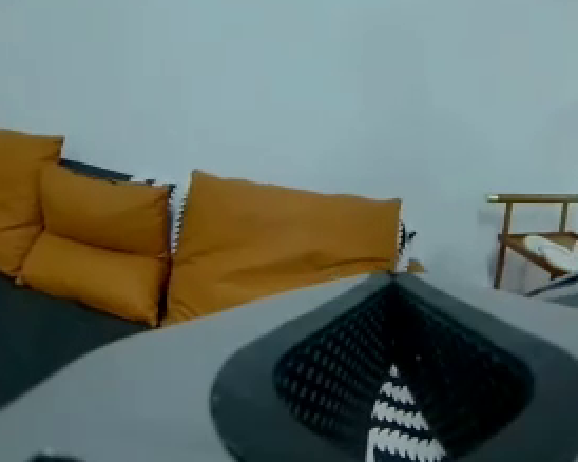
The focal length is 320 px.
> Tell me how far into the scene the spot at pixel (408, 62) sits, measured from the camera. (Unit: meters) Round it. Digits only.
0.81
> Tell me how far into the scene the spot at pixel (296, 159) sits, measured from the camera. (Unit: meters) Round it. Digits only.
0.93
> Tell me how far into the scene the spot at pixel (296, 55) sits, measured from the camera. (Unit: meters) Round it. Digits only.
0.83
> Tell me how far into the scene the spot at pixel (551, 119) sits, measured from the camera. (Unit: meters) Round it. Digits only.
0.83
